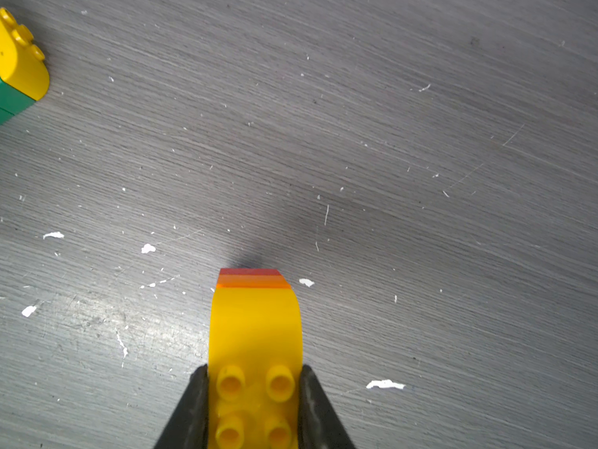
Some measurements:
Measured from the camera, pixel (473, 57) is 25.9 cm away.
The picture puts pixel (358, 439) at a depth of 23.8 cm.
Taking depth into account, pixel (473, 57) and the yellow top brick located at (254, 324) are 29.0 cm apart.
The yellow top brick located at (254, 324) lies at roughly 8.4 cm from the camera.
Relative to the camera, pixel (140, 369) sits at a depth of 19.6 cm.
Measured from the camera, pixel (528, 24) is 27.0 cm away.
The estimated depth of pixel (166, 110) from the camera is 20.0 cm.
